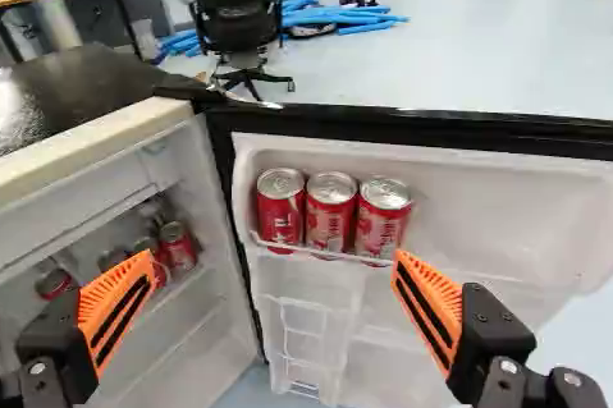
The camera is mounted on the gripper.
Q: For a narrow frame that holds only half the photo, left or right, which half should go in so the fridge located at (529, 201) is excluded?
A: Left
Q: If this photo were flipped horizontally, which side would the fridge located at (529, 201) be on, right or left?
A: Left
